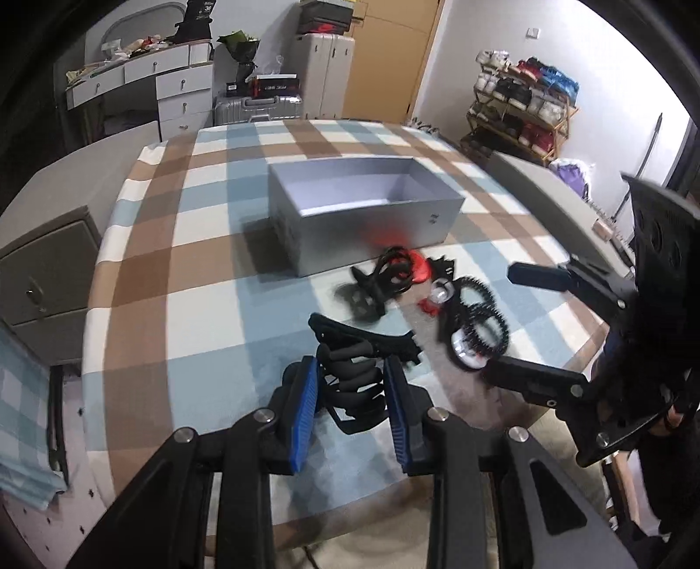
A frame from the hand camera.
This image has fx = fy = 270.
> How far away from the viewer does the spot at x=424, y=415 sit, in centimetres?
7.7 cm.
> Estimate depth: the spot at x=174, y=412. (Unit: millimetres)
139 mm.
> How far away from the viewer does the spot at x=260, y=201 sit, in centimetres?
29.0 cm.
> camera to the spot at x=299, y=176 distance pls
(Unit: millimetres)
250 mm.
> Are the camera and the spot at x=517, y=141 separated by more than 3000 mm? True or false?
False.
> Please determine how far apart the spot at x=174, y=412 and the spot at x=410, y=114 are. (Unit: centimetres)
275.5 cm.
